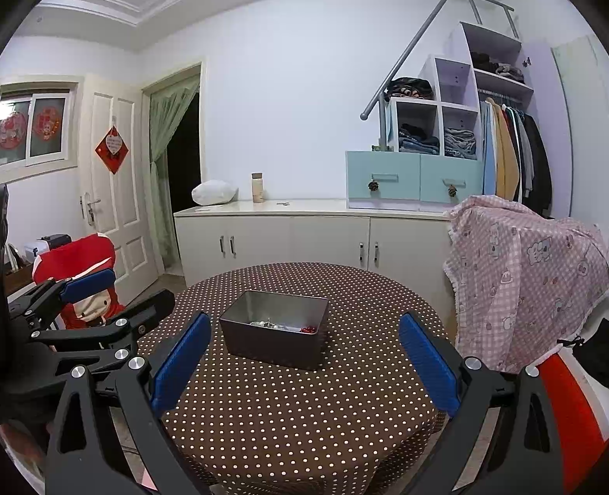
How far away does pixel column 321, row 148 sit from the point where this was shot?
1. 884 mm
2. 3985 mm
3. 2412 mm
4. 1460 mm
4
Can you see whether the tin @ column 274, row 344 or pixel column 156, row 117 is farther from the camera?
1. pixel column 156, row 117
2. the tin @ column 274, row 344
1
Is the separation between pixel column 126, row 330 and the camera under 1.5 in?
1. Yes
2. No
2
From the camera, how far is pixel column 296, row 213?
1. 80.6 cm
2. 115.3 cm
2
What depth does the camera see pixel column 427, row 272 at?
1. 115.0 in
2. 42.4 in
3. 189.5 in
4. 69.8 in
2
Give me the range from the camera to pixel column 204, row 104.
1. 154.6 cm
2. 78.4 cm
1
